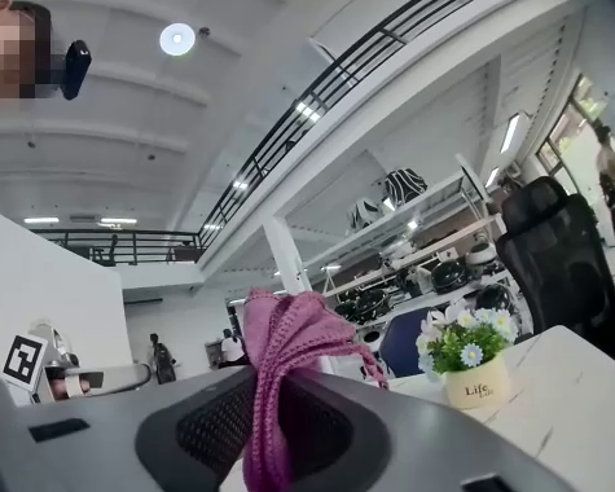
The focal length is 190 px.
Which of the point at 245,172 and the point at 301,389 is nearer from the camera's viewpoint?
the point at 301,389

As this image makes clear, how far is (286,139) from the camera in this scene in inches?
108.35

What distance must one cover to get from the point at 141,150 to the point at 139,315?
13.063 ft

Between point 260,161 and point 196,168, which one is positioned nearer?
point 260,161

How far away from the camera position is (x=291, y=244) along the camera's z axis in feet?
8.424

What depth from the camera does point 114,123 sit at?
270.0 cm

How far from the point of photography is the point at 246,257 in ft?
12.468

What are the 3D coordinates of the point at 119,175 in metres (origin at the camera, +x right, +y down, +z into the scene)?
(-4.801, -2.070, 3.642)

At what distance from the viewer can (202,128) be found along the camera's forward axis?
13.364ft

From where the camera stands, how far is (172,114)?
11.121ft

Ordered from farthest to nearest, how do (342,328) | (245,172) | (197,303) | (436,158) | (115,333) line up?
(197,303) > (245,172) > (436,158) > (115,333) > (342,328)

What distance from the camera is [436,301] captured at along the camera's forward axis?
5.158 ft

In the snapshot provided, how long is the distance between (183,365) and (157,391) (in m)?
4.776

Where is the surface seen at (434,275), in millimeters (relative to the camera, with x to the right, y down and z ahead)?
(1188, 242, 1702)

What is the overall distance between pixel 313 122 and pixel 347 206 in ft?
5.384

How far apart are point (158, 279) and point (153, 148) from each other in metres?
3.302

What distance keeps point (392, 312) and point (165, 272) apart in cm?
395.1

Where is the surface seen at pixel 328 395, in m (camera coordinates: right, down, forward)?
(0.011, 0.060, 0.067)

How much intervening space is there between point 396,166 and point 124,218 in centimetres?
716.9

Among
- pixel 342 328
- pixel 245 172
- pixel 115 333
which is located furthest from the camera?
pixel 245 172

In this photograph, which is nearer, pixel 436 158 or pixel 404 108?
pixel 404 108

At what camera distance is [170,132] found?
371.2 centimetres

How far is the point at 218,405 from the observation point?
0.056m
